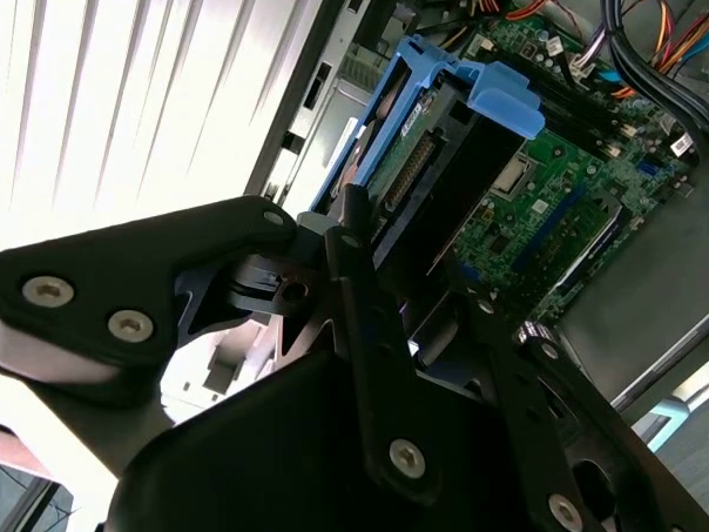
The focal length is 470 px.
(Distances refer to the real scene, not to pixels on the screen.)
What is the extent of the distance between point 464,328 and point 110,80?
43.3cm

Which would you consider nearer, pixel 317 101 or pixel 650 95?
pixel 317 101

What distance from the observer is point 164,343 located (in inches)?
2.70

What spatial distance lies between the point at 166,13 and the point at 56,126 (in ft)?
0.52

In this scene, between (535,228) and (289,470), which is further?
(535,228)

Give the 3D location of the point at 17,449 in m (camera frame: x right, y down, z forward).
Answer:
(-0.056, 0.031, 0.077)

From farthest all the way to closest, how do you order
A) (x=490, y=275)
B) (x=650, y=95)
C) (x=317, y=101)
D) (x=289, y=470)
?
(x=490, y=275) → (x=650, y=95) → (x=317, y=101) → (x=289, y=470)

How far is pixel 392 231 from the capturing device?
0.437 feet

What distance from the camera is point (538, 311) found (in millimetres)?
515

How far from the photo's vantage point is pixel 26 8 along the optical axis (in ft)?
1.28

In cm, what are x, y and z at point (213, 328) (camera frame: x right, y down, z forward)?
(-3.1, 1.4, 10.3)

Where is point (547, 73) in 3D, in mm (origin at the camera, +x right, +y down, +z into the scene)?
(162, -161, 385)

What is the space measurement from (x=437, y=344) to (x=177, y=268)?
0.228ft

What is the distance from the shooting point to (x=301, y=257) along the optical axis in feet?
0.36

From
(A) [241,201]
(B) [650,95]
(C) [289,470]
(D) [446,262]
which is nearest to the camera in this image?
(C) [289,470]

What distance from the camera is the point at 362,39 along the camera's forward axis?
258 millimetres

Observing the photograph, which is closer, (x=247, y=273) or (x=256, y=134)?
(x=247, y=273)

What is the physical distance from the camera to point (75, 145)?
449 millimetres

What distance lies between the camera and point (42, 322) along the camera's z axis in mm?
63

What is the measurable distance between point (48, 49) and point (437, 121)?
1.419ft

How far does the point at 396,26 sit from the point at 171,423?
250 mm

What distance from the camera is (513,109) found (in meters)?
0.11

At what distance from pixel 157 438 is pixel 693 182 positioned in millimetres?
503
